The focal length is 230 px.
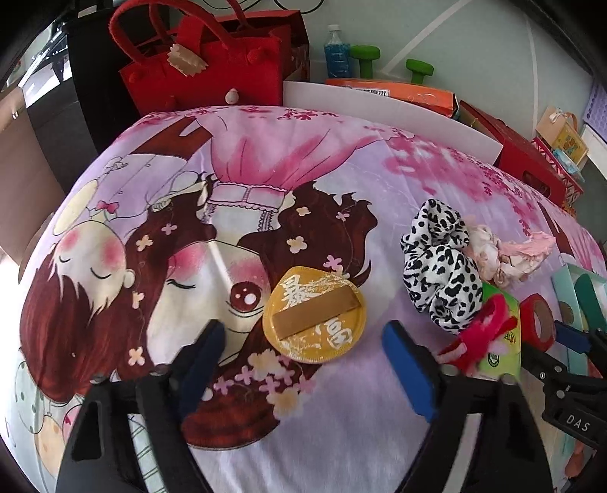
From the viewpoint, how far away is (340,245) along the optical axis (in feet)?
0.503

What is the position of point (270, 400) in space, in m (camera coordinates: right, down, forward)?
(-0.016, 0.069, 0.100)

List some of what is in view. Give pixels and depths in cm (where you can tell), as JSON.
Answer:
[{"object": "round gold puff", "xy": [315, 314], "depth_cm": 10.9}, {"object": "blue-filled bottle", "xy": [335, 51]}, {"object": "cartoon-printed cloth", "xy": [264, 159], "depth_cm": 20.3}, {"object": "red felt bag", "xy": [213, 68]}, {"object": "black-and-white spotted scrunchie", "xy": [436, 262], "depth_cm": 10.3}]

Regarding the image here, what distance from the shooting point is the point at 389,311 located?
12.9cm

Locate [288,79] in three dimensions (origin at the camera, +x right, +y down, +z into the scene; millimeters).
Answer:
(-24, -310, 310)

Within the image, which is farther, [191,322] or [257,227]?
[257,227]

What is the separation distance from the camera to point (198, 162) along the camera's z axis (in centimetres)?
19.0

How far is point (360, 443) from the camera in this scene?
0.289 feet

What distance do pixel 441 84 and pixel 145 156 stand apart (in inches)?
28.02

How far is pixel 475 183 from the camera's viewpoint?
0.749 ft

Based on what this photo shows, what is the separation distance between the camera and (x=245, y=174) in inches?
7.38

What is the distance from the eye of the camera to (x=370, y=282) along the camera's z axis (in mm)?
139

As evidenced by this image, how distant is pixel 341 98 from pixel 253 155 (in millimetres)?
200

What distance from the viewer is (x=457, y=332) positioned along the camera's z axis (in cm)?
9.9

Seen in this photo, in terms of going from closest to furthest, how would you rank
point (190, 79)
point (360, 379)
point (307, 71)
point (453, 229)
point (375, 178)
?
point (360, 379) < point (453, 229) < point (375, 178) < point (190, 79) < point (307, 71)

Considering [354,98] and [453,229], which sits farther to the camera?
[354,98]

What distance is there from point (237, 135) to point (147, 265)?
6.91 inches

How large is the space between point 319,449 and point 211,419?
0.183 feet
